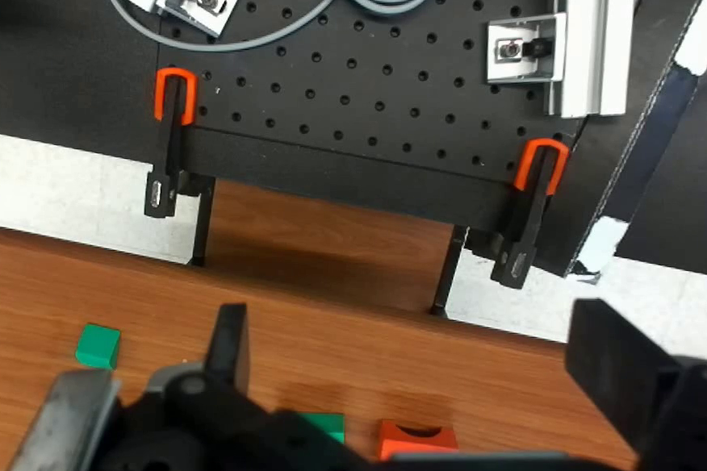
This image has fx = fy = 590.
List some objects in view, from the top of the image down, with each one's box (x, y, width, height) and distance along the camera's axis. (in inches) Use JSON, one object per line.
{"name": "black orange clamp", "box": [144, 67, 71, 198], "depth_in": 16.7}
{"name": "black orange clamp", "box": [466, 138, 104, 151], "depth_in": 16.5}
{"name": "green block", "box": [75, 323, 45, 46], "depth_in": 19.0}
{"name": "orange arch block", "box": [379, 419, 79, 42], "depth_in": 19.0}

